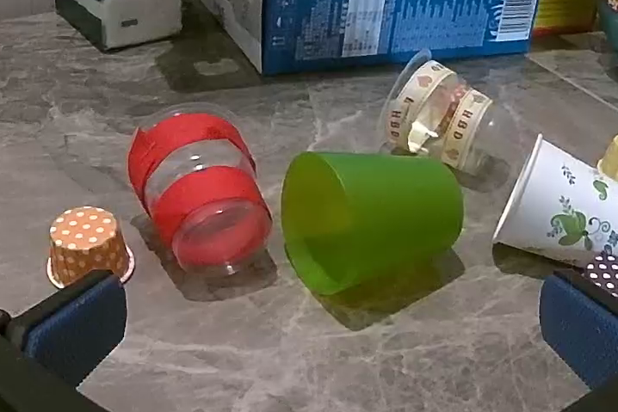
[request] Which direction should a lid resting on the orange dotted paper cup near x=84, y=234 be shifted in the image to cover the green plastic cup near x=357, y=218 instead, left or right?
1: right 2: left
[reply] 1
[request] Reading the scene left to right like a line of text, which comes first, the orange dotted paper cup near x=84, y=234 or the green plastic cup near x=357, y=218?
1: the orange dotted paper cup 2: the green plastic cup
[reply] 1
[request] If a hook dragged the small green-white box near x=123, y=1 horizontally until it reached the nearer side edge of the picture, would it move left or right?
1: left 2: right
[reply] 1
